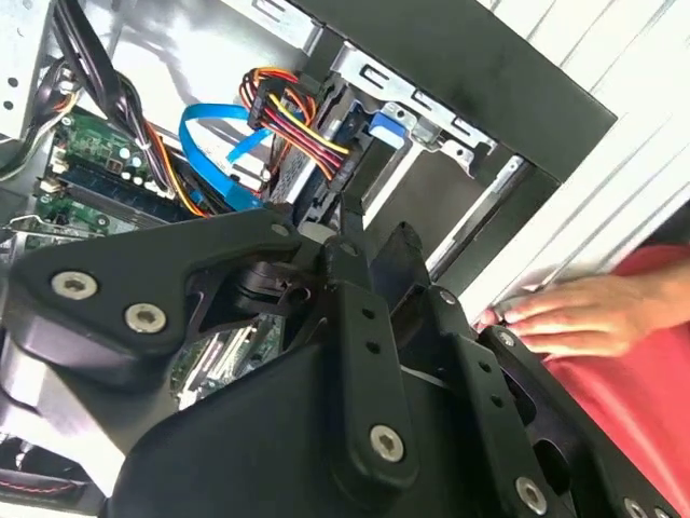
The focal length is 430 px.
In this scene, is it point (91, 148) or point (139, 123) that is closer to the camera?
point (139, 123)

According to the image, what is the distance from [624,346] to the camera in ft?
1.399

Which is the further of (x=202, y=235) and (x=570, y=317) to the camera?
(x=570, y=317)

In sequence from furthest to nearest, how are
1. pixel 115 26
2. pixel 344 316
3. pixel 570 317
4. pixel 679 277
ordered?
1. pixel 679 277
2. pixel 570 317
3. pixel 115 26
4. pixel 344 316

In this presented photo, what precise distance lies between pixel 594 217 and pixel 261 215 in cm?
42.6

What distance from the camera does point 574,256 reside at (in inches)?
18.26

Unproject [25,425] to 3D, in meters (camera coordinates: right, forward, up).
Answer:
(-0.057, 0.076, -0.031)

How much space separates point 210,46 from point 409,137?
195mm

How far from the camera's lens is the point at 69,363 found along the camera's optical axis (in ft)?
0.218

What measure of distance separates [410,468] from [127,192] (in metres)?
0.333

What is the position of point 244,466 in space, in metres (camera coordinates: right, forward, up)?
(-0.014, 0.060, -0.030)

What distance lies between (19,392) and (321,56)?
14.6cm

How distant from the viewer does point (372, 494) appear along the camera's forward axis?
2.38 inches

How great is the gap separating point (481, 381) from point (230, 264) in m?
0.060

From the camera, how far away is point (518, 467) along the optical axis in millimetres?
72

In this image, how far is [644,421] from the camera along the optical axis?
19.98 inches

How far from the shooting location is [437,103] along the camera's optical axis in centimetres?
18.1

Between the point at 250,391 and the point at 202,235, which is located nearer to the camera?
the point at 250,391

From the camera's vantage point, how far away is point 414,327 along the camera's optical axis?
0.123m

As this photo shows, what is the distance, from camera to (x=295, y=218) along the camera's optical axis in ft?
0.748

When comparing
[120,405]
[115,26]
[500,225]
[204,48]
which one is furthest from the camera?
[204,48]

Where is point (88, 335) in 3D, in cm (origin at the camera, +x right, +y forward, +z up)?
(-3.8, 6.3, -1.2)

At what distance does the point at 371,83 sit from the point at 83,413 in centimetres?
15.4
